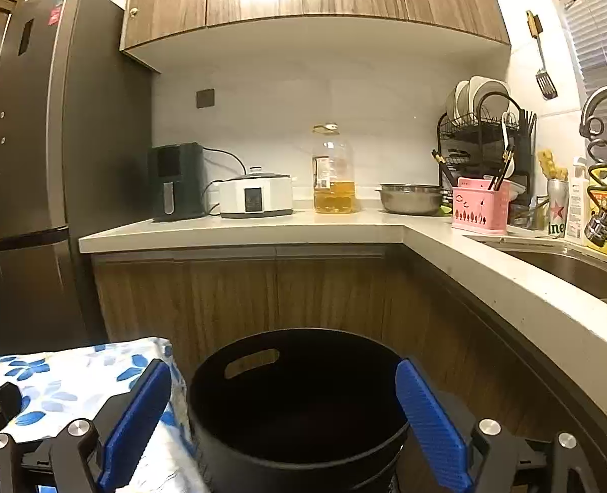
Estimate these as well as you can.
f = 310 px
Operator: Compared with point x=513, y=396, is point x=226, y=151 closer to the camera? Yes or no?
Robot: No
Operator: Work out which of point x=418, y=143 and point x=90, y=391 is closer to the camera.
Robot: Point x=90, y=391
Operator: Point x=311, y=381 vs point x=413, y=62, which is nearer the lens?
Robot: Point x=311, y=381
Operator: Depth to point x=296, y=76, please. [meters]
Robot: 1.242 meters
Operator: Not the pixel distance, the real one: how far is point x=90, y=391 from point x=226, y=151? [meters]
Robot: 1.151 meters
